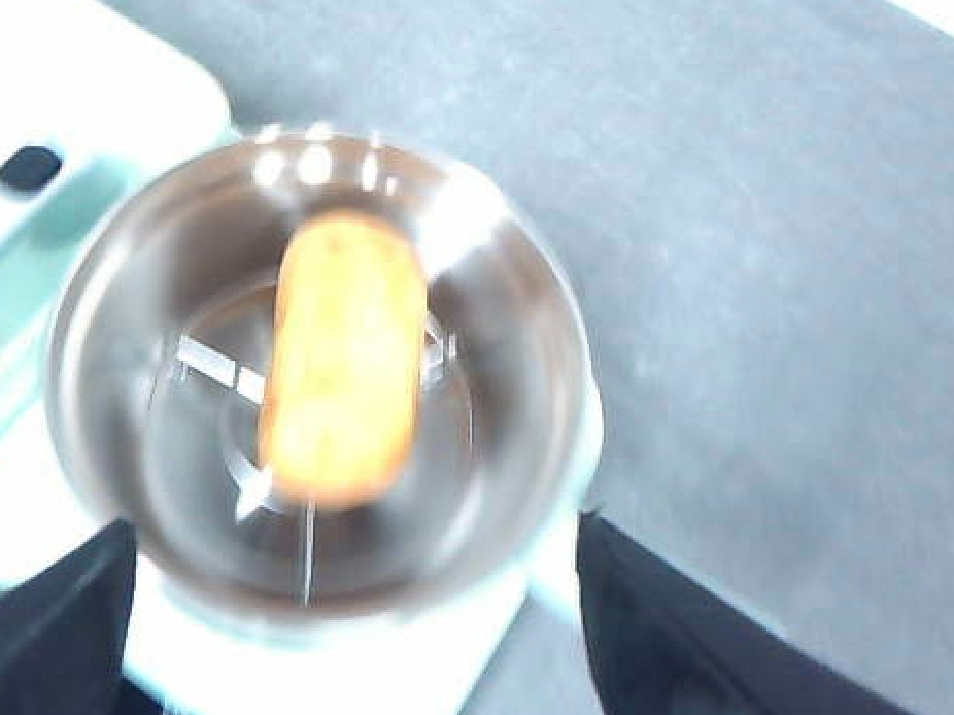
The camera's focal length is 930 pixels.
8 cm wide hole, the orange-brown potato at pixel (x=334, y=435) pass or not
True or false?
true
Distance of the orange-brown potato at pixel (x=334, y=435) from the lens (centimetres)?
roughly 26.2 cm
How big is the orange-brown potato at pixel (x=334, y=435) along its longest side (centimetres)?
roughly 9.3 cm
